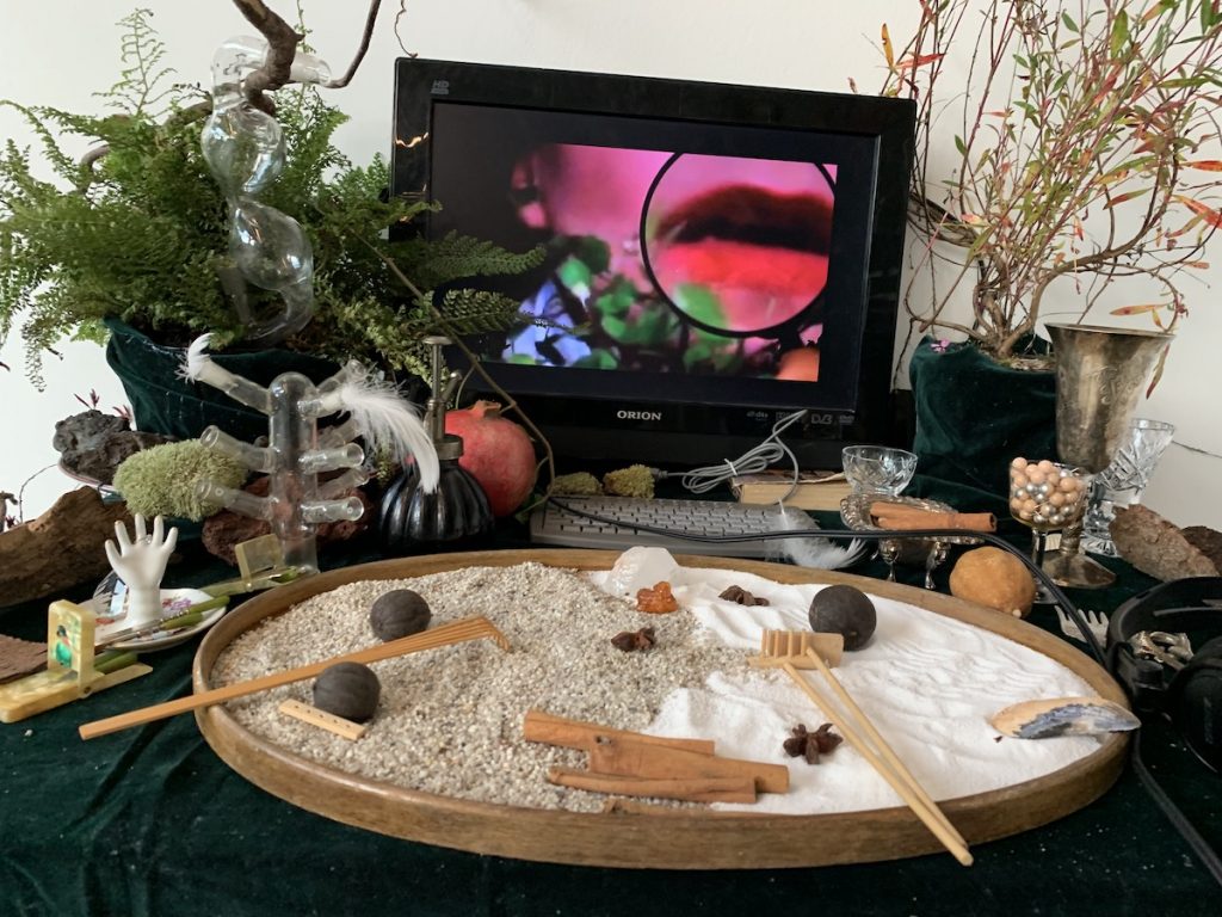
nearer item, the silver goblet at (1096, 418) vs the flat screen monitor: silver goblet
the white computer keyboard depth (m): 1.161
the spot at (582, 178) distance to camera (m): 1.283
